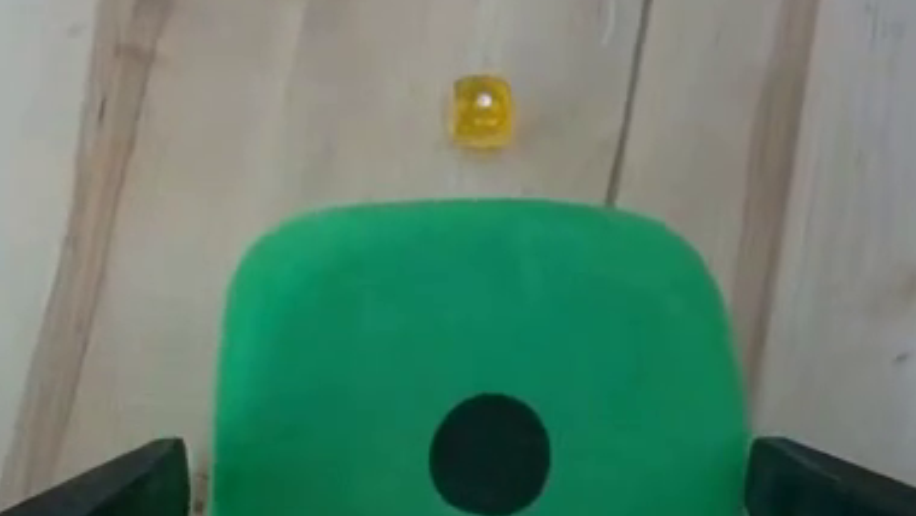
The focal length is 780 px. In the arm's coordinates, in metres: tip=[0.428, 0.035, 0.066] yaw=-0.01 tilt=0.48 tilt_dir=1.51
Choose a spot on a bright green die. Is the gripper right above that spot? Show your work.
Bright green die: pixel (483, 440)
Spot straight below the gripper: (473, 465)
Offset right in the image ≈ 0.001 m
Offset up in the image ≈ 0.004 m
Image right, in the arm's axes = (cos(yaw), sin(yaw)) = (cos(-0.01), sin(-0.01)) = (1.000, -0.010)
Image up, in the arm's axes = (-sin(yaw), cos(yaw)) = (0.010, 1.000)
Move = offset right × image right + offset up × image up = 0.001 × (1.000, -0.010) + 0.004 × (0.010, 1.000) = (0.001, 0.004) m
New position = tip + move = (0.428, 0.035) + (0.001, 0.004) = (0.429, 0.039) m
Length of the move = √(0.001² + 0.004²) = 0.004 m
Lined up (within 0.02 m)? 0.004 < 0.02, so yes
